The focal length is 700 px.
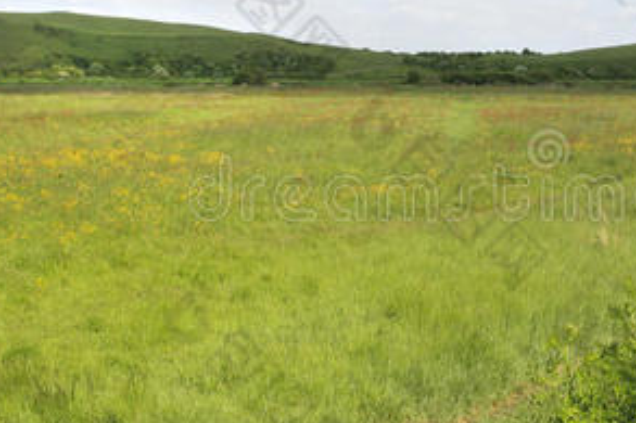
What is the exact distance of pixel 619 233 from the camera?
13568 millimetres

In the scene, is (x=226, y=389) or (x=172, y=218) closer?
(x=226, y=389)

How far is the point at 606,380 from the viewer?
4621 mm

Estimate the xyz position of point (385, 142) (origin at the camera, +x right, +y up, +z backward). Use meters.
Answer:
(3.03, 3.09, -30.95)

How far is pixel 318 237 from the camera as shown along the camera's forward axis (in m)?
14.6

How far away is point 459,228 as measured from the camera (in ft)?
48.9

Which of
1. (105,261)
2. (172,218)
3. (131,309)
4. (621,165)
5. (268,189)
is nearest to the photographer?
(131,309)

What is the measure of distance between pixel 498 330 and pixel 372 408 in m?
2.39

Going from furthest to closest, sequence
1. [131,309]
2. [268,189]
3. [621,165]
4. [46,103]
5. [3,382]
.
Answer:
[46,103] → [621,165] → [268,189] → [131,309] → [3,382]

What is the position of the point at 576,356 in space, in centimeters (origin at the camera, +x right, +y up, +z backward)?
(325, -185, -852)

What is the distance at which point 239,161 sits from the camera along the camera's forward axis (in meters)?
24.6

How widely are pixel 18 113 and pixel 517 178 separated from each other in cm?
2964

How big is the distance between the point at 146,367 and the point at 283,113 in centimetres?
3471

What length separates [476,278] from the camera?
1119 centimetres

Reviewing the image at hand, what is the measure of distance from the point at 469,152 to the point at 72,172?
14.4 m

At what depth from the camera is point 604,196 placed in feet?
57.4

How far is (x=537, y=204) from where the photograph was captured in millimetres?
17083

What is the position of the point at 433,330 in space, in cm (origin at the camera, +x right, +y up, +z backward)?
(158, -162, -950)

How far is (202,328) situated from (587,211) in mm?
10054

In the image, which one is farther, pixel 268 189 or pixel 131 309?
pixel 268 189

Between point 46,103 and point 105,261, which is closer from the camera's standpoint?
point 105,261

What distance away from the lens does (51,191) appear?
18813mm

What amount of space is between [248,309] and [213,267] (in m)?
2.14
